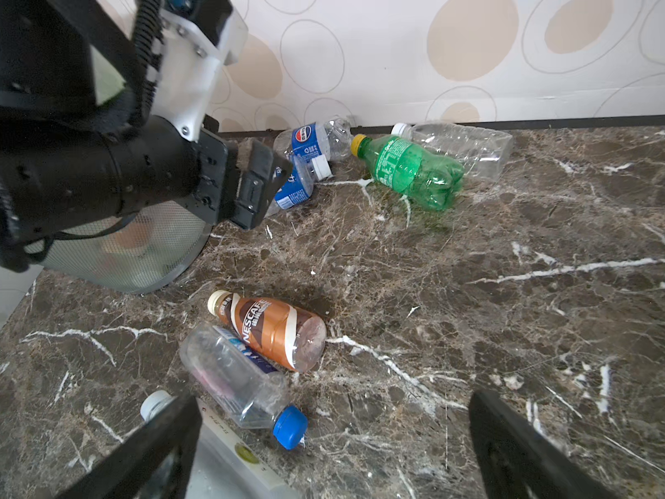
1. How far is the blue-capped bottle seen at column 238, row 379 from the brown bottle seen at column 273, row 331?
Around 0.056 m
2. which one closer to camera, the spot at column 259, row 106 or the spot at column 500, row 242?
The spot at column 500, row 242
3. Say the depth of the blue-capped bottle seen at column 238, row 379.
Around 0.283 m
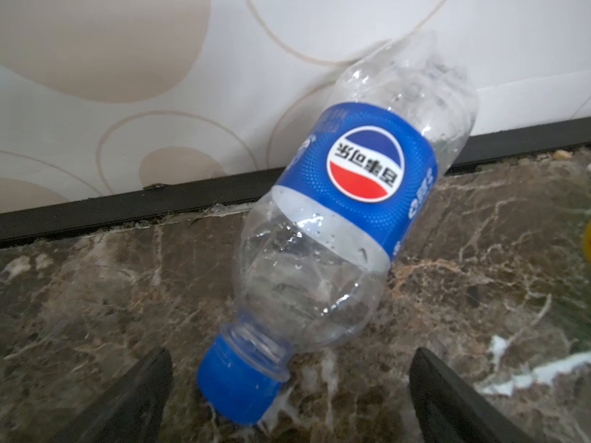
4. How far is the marble tabletop seen at column 53, row 306 from the back wall seen at column 92, row 76?
Around 0.111 m
5. which one closer to camera, the spot at column 564, row 123 or the marble tabletop seen at column 53, row 306?
The marble tabletop seen at column 53, row 306
6. Say the depth of the back wall seen at column 92, row 76.
Around 0.113 m
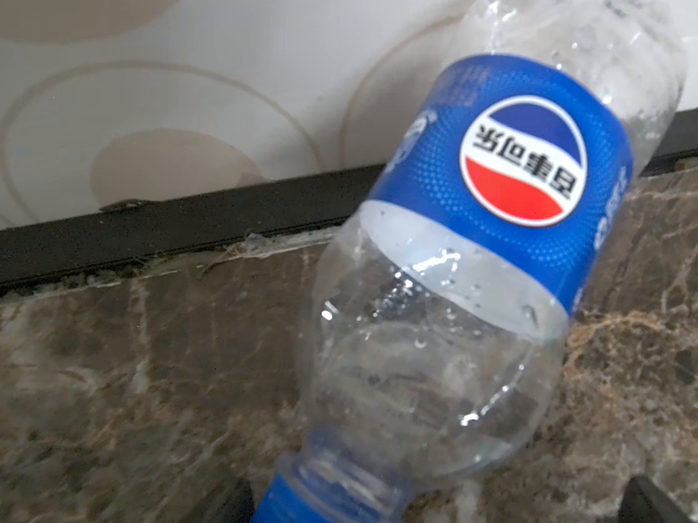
7. How far is the Pepsi bottle seen at column 495, row 174 from the spot at column 380, row 304?
Around 0.034 m
8. which one closer to camera, the Pepsi bottle seen at column 495, row 174 or the back wall seen at column 165, row 17?
The Pepsi bottle
9. Say the depth of the spot at column 414, row 132.
Around 0.096 m
